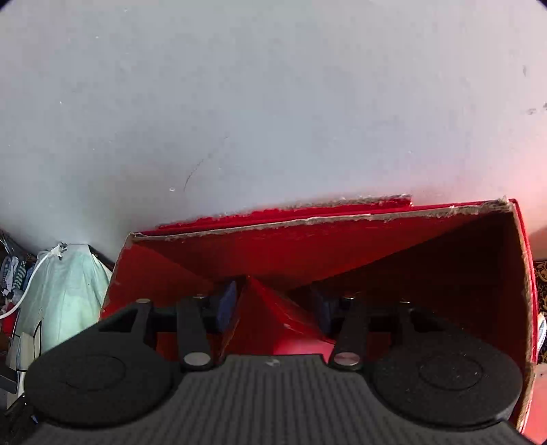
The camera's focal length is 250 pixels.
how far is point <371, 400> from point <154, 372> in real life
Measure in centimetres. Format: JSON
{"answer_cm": 5.0}
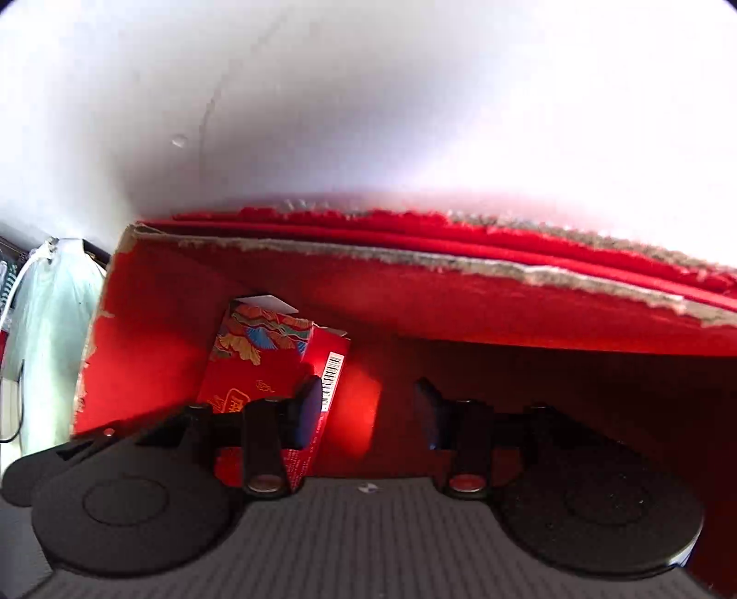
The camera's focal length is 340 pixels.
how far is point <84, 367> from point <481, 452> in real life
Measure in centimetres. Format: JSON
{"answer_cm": 18.3}
